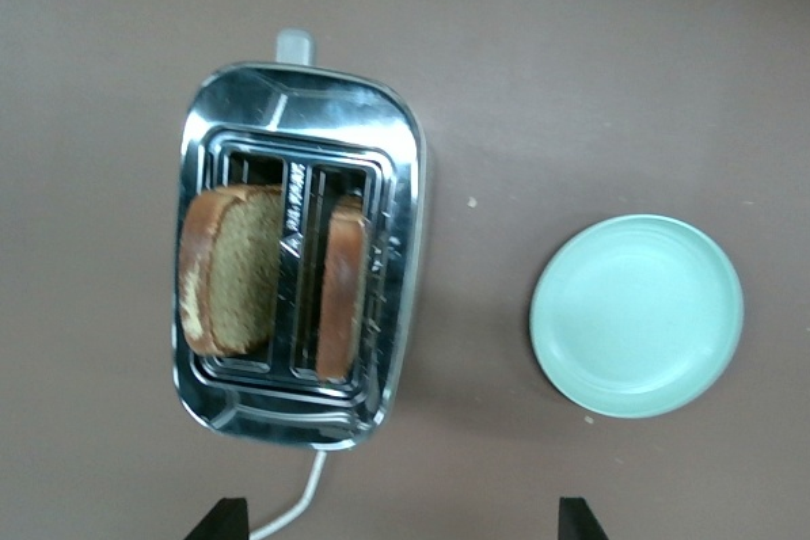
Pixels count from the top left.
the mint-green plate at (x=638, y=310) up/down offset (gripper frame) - up by 3.1 cm
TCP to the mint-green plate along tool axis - 35.8 cm
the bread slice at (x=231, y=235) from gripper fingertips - 20.8 cm
